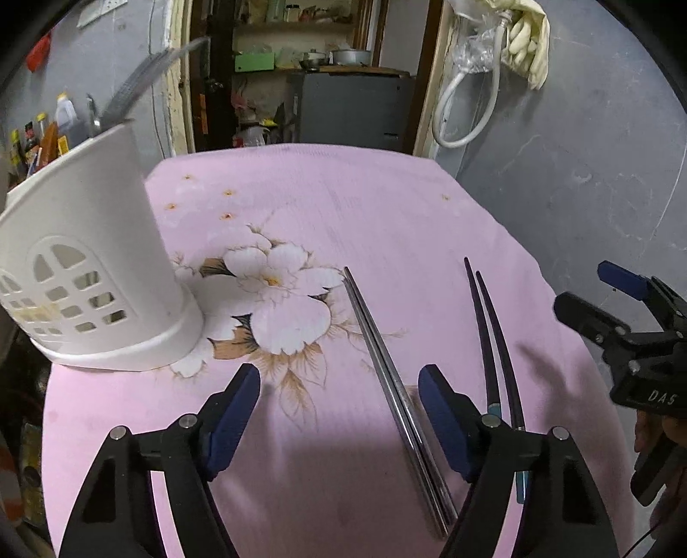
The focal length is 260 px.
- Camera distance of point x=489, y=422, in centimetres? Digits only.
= 6.8
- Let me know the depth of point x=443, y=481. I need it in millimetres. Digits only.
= 107
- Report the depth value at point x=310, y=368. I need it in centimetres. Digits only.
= 14.4
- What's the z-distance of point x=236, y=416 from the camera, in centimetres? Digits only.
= 8.6
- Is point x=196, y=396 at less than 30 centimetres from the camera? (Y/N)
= Y
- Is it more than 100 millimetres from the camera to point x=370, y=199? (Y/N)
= Y
